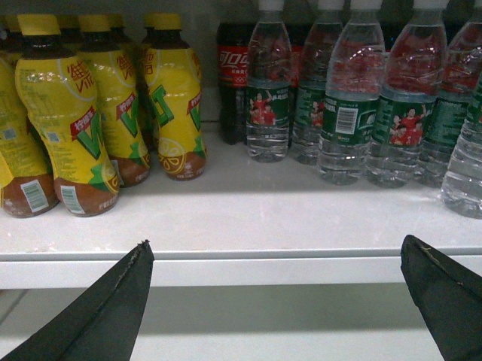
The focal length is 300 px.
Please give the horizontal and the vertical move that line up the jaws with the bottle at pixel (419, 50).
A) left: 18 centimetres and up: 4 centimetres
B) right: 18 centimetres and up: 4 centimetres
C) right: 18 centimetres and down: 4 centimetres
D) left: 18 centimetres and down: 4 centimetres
B
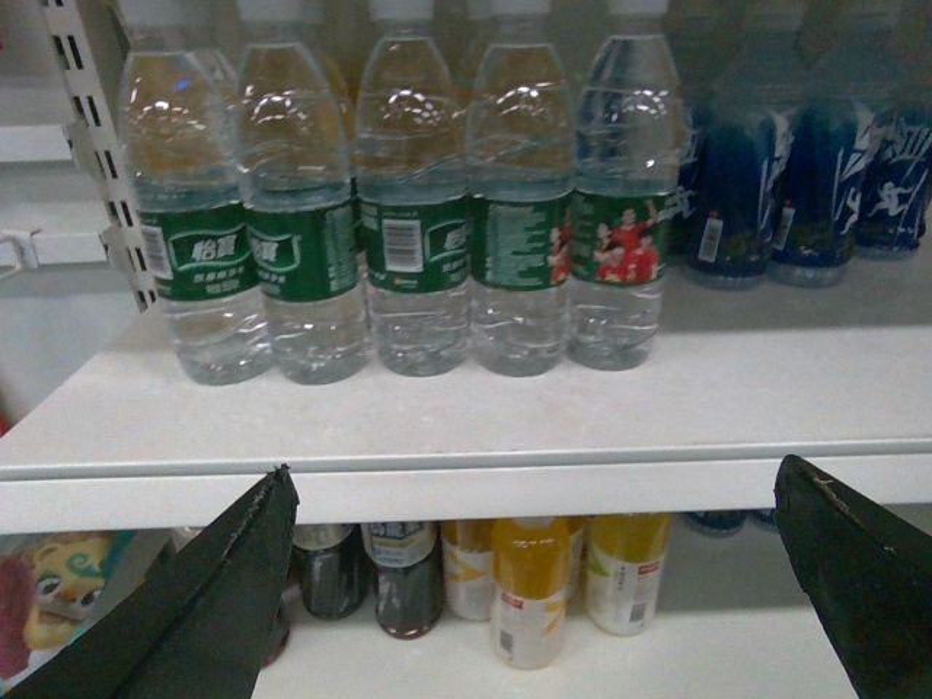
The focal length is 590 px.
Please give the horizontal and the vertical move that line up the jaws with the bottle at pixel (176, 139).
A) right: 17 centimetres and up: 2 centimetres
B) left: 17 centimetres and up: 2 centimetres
B
